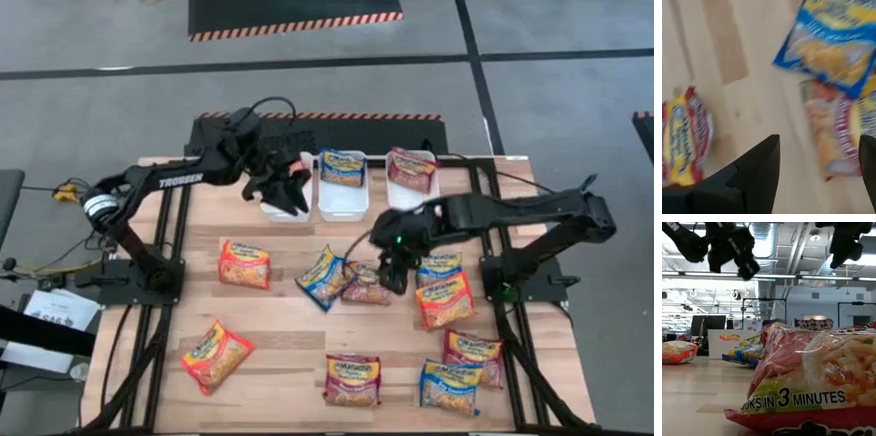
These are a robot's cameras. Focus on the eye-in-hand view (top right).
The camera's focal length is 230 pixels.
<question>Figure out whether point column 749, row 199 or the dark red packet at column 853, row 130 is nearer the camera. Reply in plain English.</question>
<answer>For the dark red packet at column 853, row 130 versus point column 749, row 199, closer to the camera is point column 749, row 199.</answer>
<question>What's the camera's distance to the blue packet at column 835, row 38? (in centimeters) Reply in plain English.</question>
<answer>Measured from the camera, the blue packet at column 835, row 38 is 24.9 cm away.</answer>
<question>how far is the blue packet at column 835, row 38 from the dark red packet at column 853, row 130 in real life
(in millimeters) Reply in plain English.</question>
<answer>The actual distance between the dark red packet at column 853, row 130 and the blue packet at column 835, row 38 is close to 106 mm.</answer>
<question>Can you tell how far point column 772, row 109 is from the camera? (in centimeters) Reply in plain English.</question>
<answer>Measured from the camera, point column 772, row 109 is 32.2 cm away.</answer>
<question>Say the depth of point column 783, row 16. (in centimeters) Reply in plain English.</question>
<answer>Along the camera's viewing axis, point column 783, row 16 is 33.0 cm out.</answer>
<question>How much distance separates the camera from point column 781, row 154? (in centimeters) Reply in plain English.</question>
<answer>The z-distance from the camera to point column 781, row 154 is 31.1 cm.</answer>
